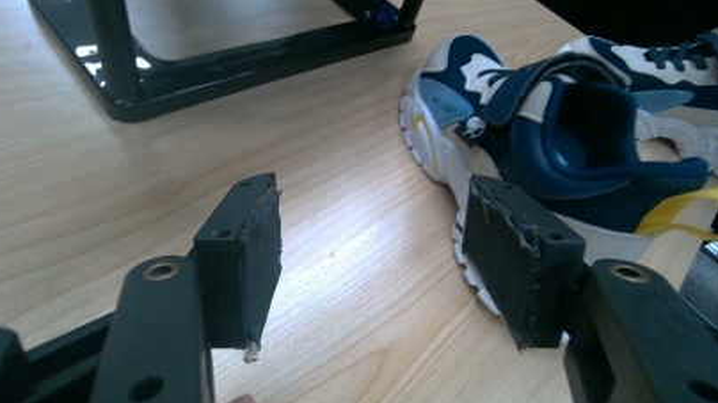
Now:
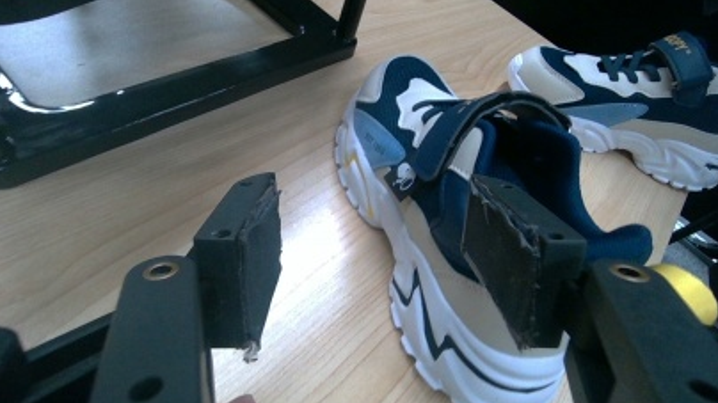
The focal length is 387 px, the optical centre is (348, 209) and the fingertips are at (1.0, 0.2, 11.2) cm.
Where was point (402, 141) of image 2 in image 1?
[470, 100]
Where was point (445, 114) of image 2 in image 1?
[510, 77]
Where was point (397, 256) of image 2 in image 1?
[460, 202]
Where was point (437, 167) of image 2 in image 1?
[509, 113]
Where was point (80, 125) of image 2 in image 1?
[190, 76]
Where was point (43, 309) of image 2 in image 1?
[164, 219]
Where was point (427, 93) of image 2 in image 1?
[488, 65]
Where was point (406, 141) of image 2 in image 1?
[473, 100]
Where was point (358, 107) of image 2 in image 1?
[424, 77]
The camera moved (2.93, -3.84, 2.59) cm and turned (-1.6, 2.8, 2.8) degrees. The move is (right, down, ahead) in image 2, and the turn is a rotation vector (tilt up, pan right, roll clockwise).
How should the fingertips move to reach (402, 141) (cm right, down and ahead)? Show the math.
Match in image 1: (470, 100)
Lens distortion: small
With the camera's turn undone = (470, 100) rotated by (1.6, -2.8, -2.8) degrees = (445, 84)
Shift in y = 84 - 141 = -57 px
Pixels from centre = 84 - 209 = -125 px
Depth = (focal length * move down - pixels from centre * move ahead) / shift = (387 * (-3.84) - (-125) * 2.59) / (-57) = (-1486.08 - (-323.75)) / (-57) = -1162.33 / (-57) = 20.4 cm
Right of the camera = (x - centre x) * depth / focal length = (402 - 348) * 20.4 / 387 = 2.8 cm
Down from the camera = (y - centre y) * depth / focal length = (141 - 209) * 20.4 / 387 = -3.6 cm
From the fingertips = (right, down, depth) - fingertips = (2.8, -3.6, 20.4) - (1.0, 0.2, 11.2) = (1.8, -3.8, 9.2) cm
Would the fingertips close on that exact spot? no
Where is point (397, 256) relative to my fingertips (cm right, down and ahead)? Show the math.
Match in image 1: (460, 202)
Lens distortion: small
With the camera's turn undone = (460, 202) rotated by (1.6, -2.8, -2.8) degrees = (439, 186)
Shift in y = 186 - 256 = -70 px
Pixels from centre = 186 - 209 = -23 px
Depth = (focal length * move down - pixels from centre * move ahead) / shift = (387 * (-3.84) - (-23) * 2.59) / (-70) = (-1486.08 - (-59.57)) / (-70) = -1426.51 / (-70) = 20.4 cm
Right of the camera = (x - centre x) * depth / focal length = (397 - 348) * 20.4 / 387 = 2.6 cm
Down from the camera = (y - centre y) * depth / focal length = (256 - 209) * 20.4 / 387 = 2.5 cm
From the fingertips = (right, down, depth) - fingertips = (2.6, 2.5, 20.4) - (1.0, 0.2, 11.2) = (1.6, 2.3, 9.2) cm
Would the fingertips close on that exact spot? no
